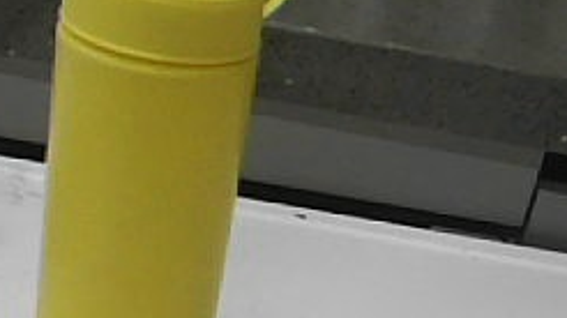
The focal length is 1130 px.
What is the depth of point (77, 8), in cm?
32.9
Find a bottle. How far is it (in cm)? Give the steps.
Location: (162, 14)
Edge pixels: (57, 61), (250, 116)
Size in the image = sqrt((250 - 57)^2 + (116 - 61)^2) = 201 px
True size: about 6.1 cm
Depth = focal length * true size / size in the image = 1130 * 6.1 / 201 = 34.3 cm
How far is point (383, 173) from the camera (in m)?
0.595
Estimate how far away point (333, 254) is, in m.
0.553
